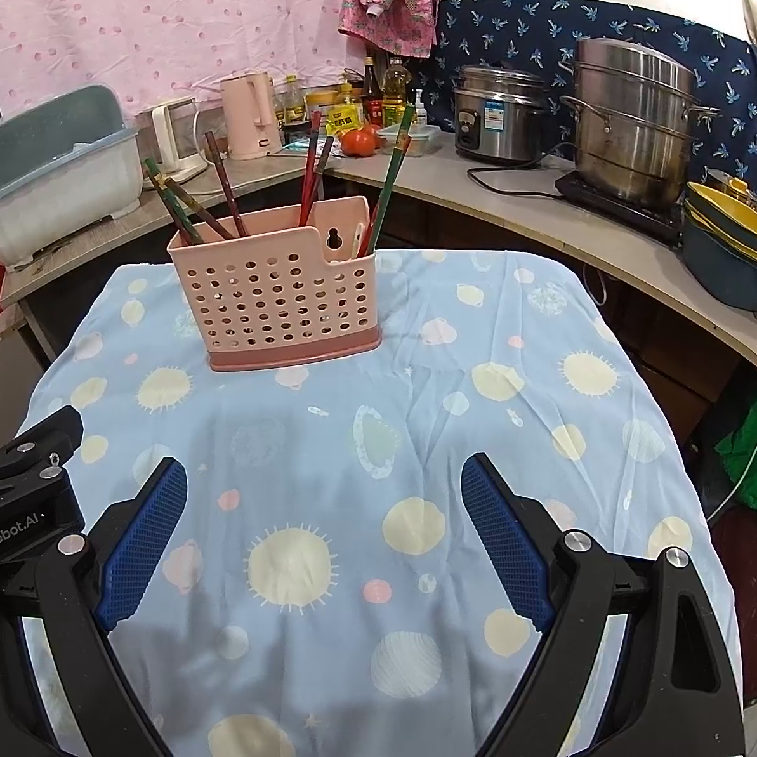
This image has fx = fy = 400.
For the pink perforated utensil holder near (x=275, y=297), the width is 178 mm.
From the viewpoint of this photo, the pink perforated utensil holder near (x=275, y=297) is 356 mm away.
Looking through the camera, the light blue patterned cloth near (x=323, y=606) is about 224 mm away.
